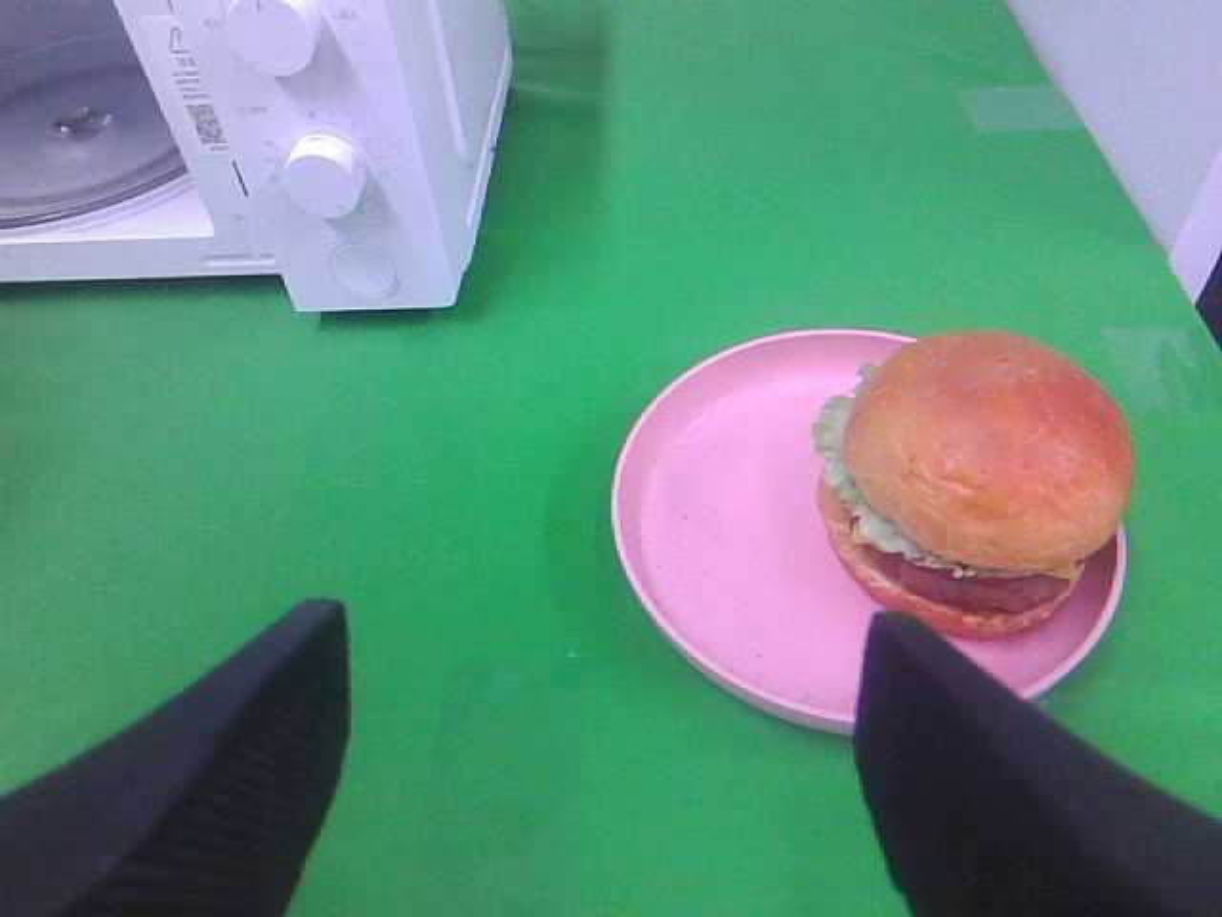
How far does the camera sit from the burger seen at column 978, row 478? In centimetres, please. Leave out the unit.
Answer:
33.5
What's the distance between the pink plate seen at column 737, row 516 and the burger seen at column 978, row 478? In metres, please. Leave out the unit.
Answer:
0.124
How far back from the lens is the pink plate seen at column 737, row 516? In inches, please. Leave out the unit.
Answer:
17.1
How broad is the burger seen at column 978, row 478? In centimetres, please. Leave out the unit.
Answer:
11.6
